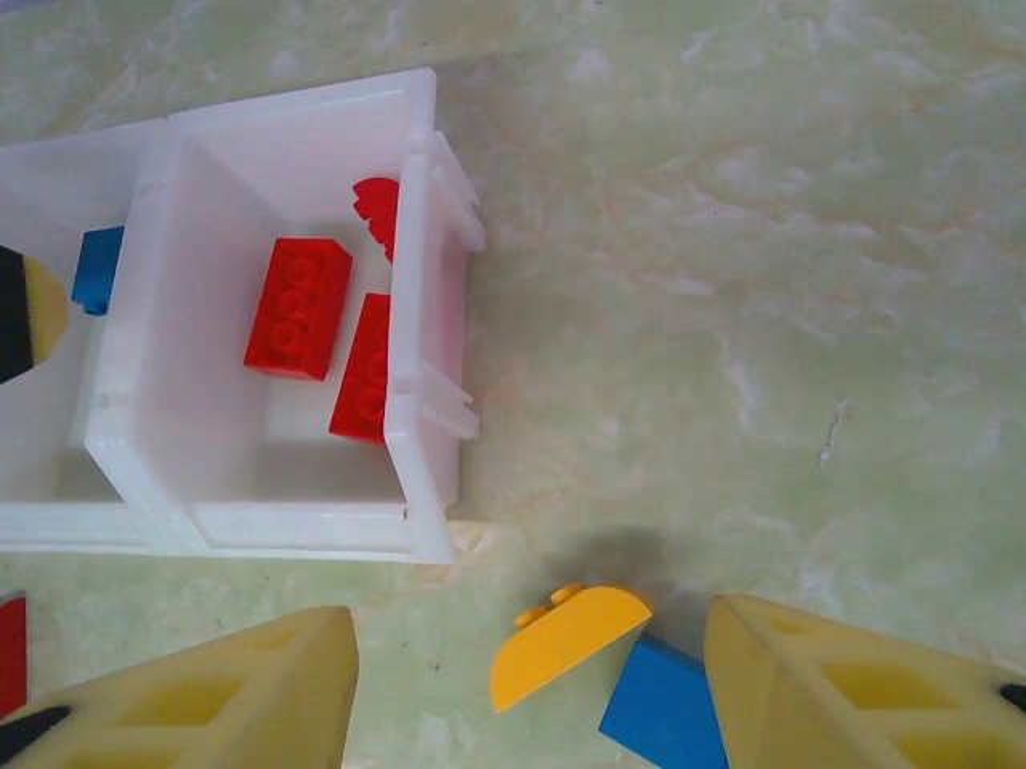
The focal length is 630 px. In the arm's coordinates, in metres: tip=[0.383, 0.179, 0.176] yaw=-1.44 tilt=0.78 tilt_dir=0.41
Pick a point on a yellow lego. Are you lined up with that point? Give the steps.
Yellow lego: at (557, 636)
Going straight down, the gripper lands at: (628, 603)
Offset right in the picture ~ -0.025 m
Offset up in the picture ~ -0.010 m
Picture right, in the arm's axes = (cos(yaw), sin(yaw)) = (cos(-1.44), sin(-1.44)) = (0.130, -0.991)
Picture up, in the arm's axes = (-sin(yaw), cos(yaw)) = (0.991, 0.130)
Move = offset right * picture right + offset up * picture up = -0.025 * (0.130, -0.991) + (-0.010) * (0.991, 0.130) = (-0.013, 0.023) m
Target = tip + move = (0.383, 0.179) + (-0.013, 0.023) = (0.370, 0.202) m
Length of the move = sqrt((-0.013)**2 + 0.023**2) = 0.026 m
Lined up (within 0.02 m)? 0.026 >= 0.02, so no
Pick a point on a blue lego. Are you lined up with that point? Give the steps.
Blue lego: at (661, 713)
Going straight down, the gripper lands at: (628, 603)
Offset right in the picture ~ 0.008 m
Offset up in the picture ~ -0.033 m
Picture right, in the arm's axes = (cos(yaw), sin(yaw)) = (cos(-1.44), sin(-1.44)) = (0.130, -0.991)
Picture up, in the arm's axes = (-sin(yaw), cos(yaw)) = (0.991, 0.130)
Move = offset right * picture right + offset up * picture up = 0.008 * (0.130, -0.991) + (-0.033) * (0.991, 0.130) = (-0.032, -0.012) m
Target = tip + move = (0.383, 0.179) + (-0.032, -0.012) = (0.351, 0.167) m
Length of the move = sqrt((-0.032)**2 + (-0.012)**2) = 0.034 m
Lined up (within 0.02 m)? 0.034 >= 0.02, so no
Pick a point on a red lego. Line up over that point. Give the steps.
Red lego: at (294, 335)
Going straight down, the gripper lands at: (628, 603)
Offset right in the picture ~ -0.142 m
Offset up in the picture ~ 0.117 m
Picture right, in the arm's axes = (cos(yaw), sin(yaw)) = (cos(-1.44), sin(-1.44)) = (0.130, -0.991)
Picture up, in the arm's axes = (-sin(yaw), cos(yaw)) = (0.991, 0.130)
Move = offset right * picture right + offset up * picture up = -0.142 * (0.130, -0.991) + 0.117 * (0.991, 0.130) = (0.097, 0.156) m
Target = tip + move = (0.383, 0.179) + (0.097, 0.156) = (0.480, 0.335) m
Length of the move = sqrt(0.097**2 + 0.156**2) = 0.184 m
Lined up before the move (within 0.02 m)? 0.184 >= 0.02, so no
